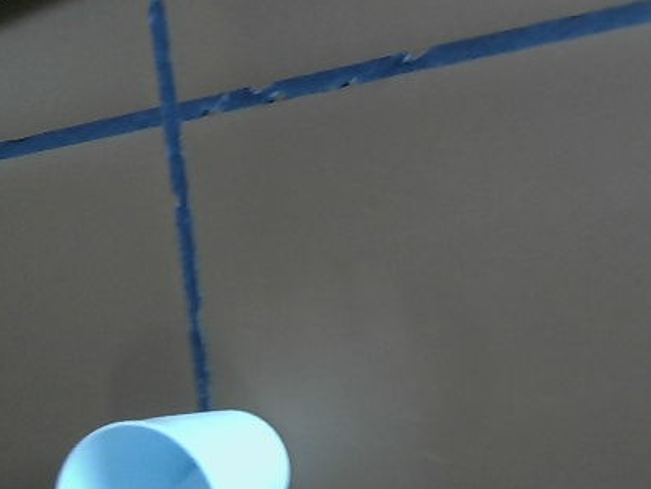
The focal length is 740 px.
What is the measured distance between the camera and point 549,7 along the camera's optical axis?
317 mm

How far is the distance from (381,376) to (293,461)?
6.2cm

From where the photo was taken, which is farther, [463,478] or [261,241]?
[261,241]

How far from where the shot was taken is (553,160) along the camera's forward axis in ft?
1.031

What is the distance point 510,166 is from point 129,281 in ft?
0.667

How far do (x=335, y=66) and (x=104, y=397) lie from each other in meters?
0.209

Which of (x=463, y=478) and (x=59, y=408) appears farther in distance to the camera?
(x=59, y=408)

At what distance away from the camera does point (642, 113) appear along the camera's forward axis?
0.989 feet

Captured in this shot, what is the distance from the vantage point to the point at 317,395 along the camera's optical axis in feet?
1.153

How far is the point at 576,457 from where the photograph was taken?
12.02 inches

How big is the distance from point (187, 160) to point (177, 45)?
58mm

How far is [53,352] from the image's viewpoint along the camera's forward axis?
0.410m

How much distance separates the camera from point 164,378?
0.383 meters

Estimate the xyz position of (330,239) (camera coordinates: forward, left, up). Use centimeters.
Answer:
(35.2, -0.2, 0.2)

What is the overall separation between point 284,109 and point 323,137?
0.083 ft

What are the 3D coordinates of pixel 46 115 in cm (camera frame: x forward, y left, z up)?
(41.5, 14.9, 6.9)

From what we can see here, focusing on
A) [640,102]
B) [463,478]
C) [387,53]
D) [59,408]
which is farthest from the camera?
[59,408]

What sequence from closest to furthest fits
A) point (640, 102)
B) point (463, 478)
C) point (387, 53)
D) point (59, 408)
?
point (640, 102)
point (463, 478)
point (387, 53)
point (59, 408)

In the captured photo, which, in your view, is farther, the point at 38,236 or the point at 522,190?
the point at 38,236

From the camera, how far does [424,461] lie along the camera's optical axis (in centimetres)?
33.1

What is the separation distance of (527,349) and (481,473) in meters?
0.060

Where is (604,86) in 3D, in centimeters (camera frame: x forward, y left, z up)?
(30.8, -11.8, 6.7)

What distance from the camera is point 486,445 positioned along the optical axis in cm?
32.0
